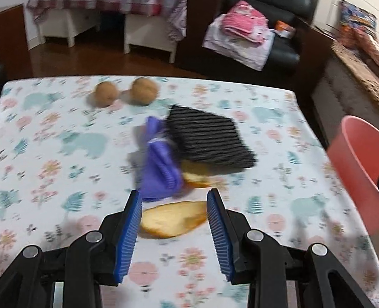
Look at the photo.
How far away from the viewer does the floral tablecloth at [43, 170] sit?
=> Close to 7.7 in.
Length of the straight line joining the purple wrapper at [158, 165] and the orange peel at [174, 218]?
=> That's roughly 2.1 in.
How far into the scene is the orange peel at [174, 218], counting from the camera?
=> Close to 7.1 in.
